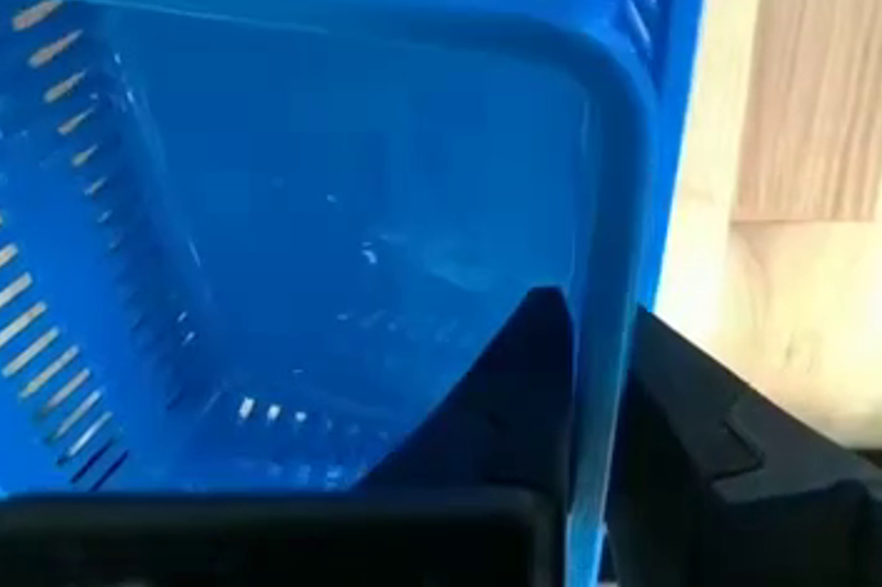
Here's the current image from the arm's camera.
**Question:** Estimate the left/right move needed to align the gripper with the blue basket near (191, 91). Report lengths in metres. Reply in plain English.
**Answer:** Taken left-right from the claw, the blue basket near (191, 91) is located 0.08 metres left.

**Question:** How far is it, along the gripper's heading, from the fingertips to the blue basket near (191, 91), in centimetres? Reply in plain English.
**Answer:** To be level with the blue basket near (191, 91), the gripper must still advance 7 centimetres.

